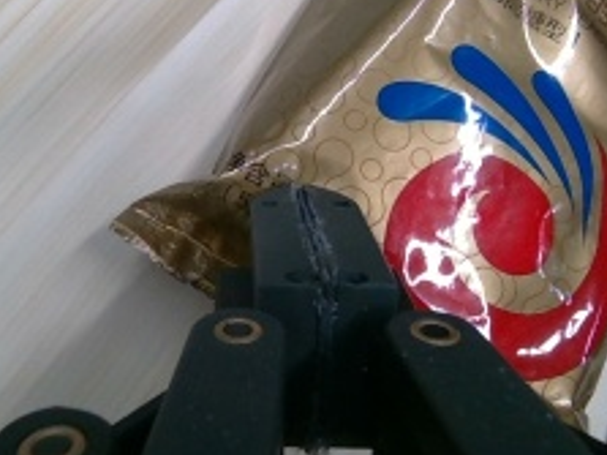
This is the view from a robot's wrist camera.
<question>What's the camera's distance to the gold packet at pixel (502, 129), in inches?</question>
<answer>3.8 in</answer>
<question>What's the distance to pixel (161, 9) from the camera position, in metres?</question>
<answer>0.139 m</answer>
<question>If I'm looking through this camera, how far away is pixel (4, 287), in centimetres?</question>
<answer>11.7 cm</answer>
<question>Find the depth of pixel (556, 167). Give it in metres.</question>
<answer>0.099 m</answer>
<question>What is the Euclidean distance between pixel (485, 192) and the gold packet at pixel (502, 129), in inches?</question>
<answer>0.4 in</answer>
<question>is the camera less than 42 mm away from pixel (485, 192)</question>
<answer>no</answer>
